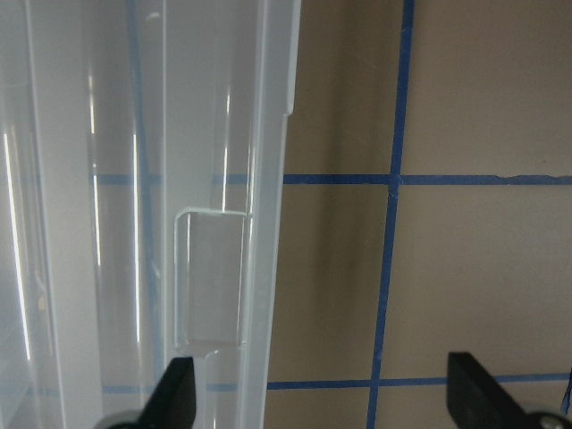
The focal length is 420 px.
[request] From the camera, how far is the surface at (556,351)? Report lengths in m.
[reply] 0.485 m.
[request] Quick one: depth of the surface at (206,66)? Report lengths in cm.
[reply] 37.2 cm.
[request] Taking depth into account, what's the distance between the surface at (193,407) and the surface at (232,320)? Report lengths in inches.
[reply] 12.2 in.
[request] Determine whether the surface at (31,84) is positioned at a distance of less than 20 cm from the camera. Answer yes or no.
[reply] No.
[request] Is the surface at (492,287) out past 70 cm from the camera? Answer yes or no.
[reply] No.
